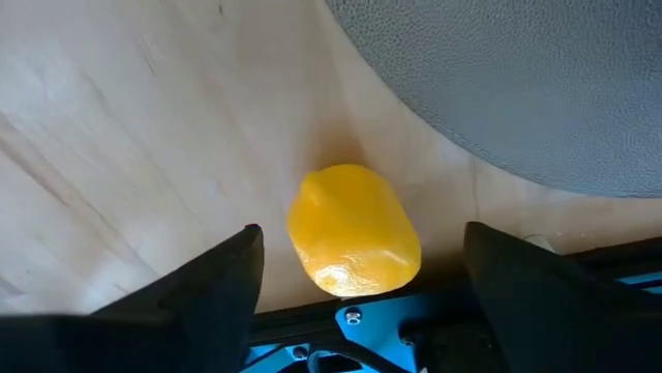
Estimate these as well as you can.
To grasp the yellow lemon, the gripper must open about 47 mm.
